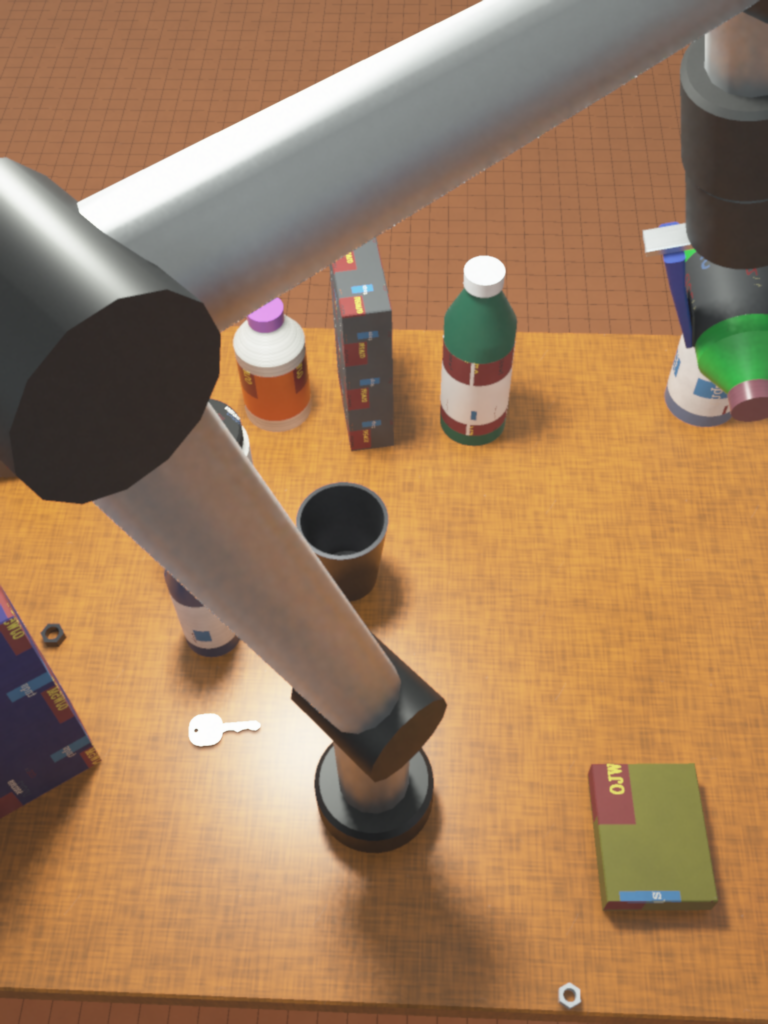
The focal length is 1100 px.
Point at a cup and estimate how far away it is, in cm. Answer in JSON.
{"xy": [346, 532], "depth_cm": 87.0}
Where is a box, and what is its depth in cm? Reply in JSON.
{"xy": [364, 346], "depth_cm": 84.1}
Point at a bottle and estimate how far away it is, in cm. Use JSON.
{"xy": [731, 332], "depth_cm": 68.7}
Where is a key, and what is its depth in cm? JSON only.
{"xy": [215, 729], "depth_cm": 80.3}
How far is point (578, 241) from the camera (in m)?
1.96
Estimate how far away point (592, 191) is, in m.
2.04
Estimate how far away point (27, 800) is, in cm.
77.5
